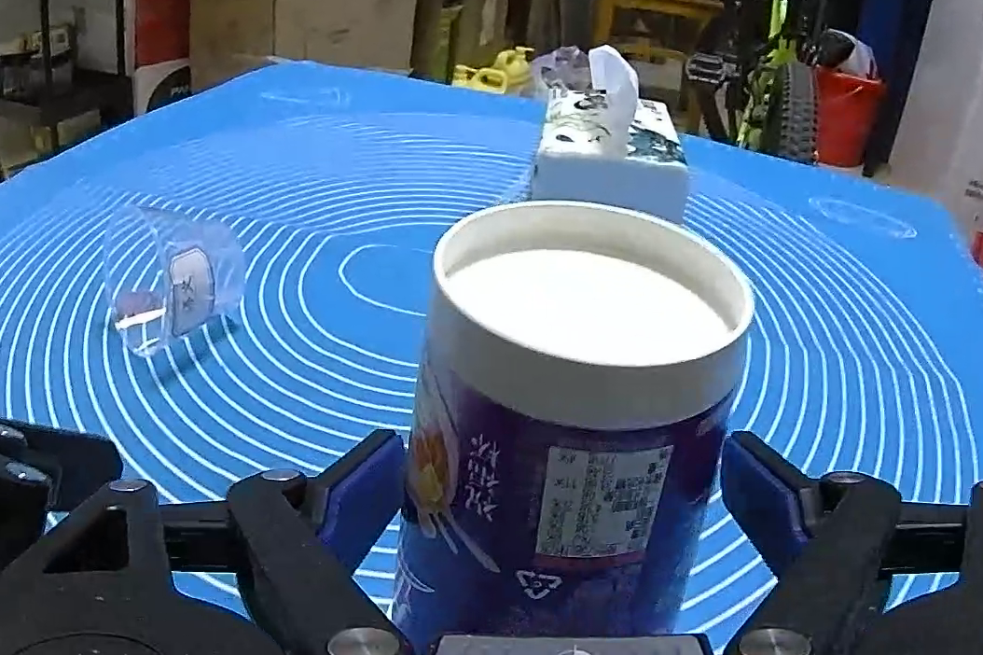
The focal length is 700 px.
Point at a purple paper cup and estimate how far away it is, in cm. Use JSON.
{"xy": [577, 422], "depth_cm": 10.0}
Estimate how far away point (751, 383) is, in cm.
30.5
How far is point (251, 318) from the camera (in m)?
0.29
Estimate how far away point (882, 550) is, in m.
0.07
